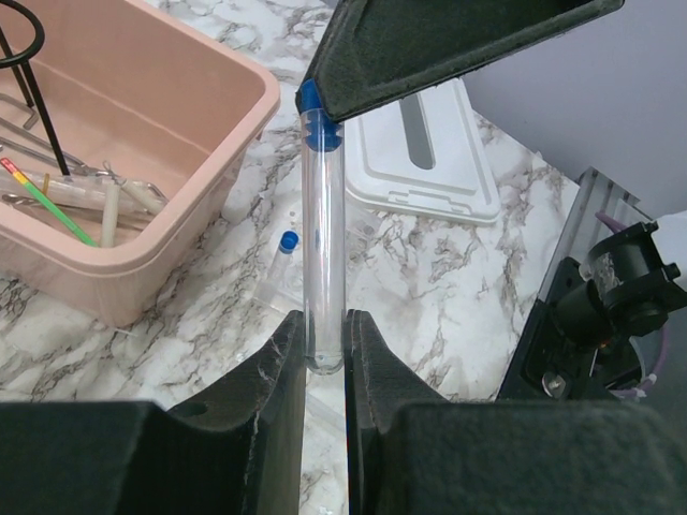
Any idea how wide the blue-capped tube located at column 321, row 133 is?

roughly 1.2 cm

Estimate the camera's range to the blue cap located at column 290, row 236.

It's roughly 36.1 cm from the lens.

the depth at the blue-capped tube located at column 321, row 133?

The camera is 12.9 cm from the blue-capped tube located at column 321, row 133.

